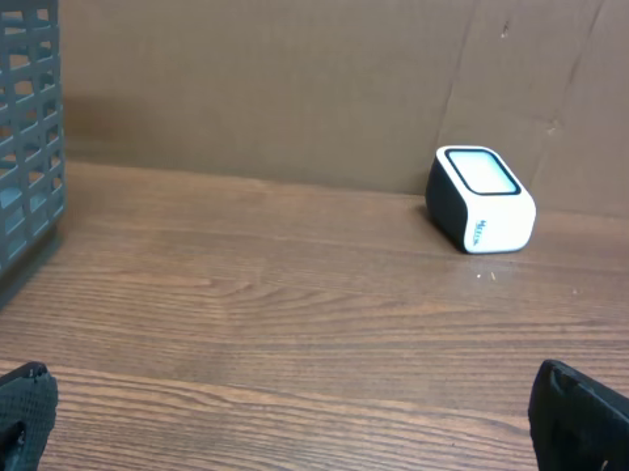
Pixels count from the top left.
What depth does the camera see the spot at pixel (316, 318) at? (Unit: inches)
approx. 14.7 in

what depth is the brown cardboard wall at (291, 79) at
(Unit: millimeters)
approx. 568 mm

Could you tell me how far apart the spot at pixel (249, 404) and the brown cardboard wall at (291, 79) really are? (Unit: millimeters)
approx. 430 mm

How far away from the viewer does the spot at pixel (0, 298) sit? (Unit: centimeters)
approx. 32.6 cm

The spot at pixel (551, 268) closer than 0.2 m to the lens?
no

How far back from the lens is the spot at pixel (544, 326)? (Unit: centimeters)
approx. 40.5 cm

